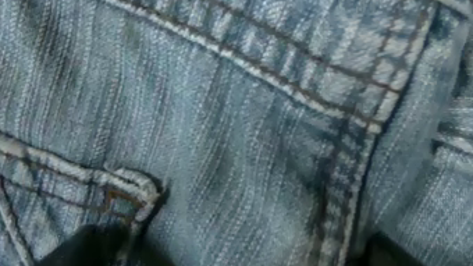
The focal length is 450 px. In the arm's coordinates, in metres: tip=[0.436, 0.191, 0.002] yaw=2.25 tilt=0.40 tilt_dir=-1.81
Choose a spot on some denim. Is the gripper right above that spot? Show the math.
Denim: pixel (213, 43)
Spot straight below the gripper: (237, 249)
Error right in the image ≈ -0.002 m
Error up in the image ≈ 0.042 m
Image right, in the arm's axes = (cos(yaw), sin(yaw)) = (cos(2.25), sin(2.25)) = (-0.628, 0.778)
Image up, in the arm's axes = (-sin(yaw), cos(yaw)) = (-0.778, -0.628)
Move = error right · image right + error up · image up = -0.002 · (-0.628, 0.778) + 0.042 · (-0.778, -0.628) = (-0.031, -0.028) m
Target = tip + move = (0.436, 0.191) + (-0.031, -0.028) = (0.405, 0.163) m
Distance to move = √((-0.031)² + (-0.028)²) = 0.042 m
Lined up (within 0.02 m)? 0.042 ≥ 0.02, so no
